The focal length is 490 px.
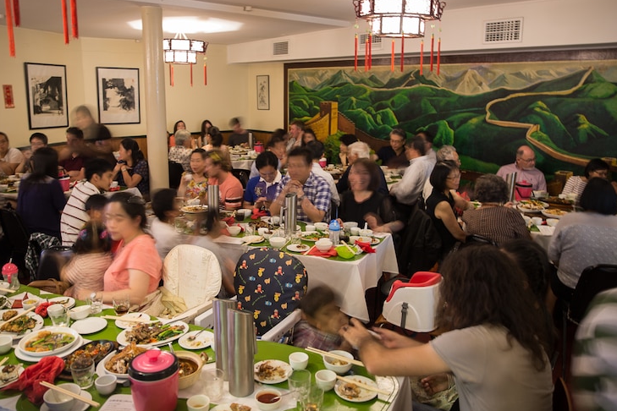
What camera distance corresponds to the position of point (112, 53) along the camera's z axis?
9.99 metres

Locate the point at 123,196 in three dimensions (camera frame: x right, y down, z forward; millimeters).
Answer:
(-1137, -55, 3002)

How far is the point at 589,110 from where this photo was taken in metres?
6.41

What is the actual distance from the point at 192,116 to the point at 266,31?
331 cm

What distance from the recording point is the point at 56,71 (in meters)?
9.04

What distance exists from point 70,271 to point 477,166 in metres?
6.21

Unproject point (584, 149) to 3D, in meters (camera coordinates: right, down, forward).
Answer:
(3.67, -0.75, 6.53)

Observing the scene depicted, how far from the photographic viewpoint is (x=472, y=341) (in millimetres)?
1706

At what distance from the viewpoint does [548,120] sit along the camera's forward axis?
6.79 metres

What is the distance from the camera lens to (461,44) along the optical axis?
22.3ft

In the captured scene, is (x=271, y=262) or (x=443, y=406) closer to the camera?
(x=443, y=406)

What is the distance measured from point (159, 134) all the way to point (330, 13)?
3.02 metres

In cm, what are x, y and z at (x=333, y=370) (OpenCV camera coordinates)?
(10, 70, 209)

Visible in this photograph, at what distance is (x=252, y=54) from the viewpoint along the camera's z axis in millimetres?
10677

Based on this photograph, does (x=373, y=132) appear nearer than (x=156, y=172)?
No

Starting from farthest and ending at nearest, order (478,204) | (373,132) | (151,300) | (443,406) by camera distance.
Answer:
1. (373,132)
2. (478,204)
3. (151,300)
4. (443,406)

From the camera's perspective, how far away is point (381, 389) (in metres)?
1.98

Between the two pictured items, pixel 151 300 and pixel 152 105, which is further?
pixel 152 105

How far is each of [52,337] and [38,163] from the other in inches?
112

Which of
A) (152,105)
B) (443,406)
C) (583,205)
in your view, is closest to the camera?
(443,406)

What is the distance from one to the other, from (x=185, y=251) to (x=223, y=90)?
9.30 metres

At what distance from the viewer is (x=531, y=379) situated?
1.73m

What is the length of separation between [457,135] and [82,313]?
6555 millimetres
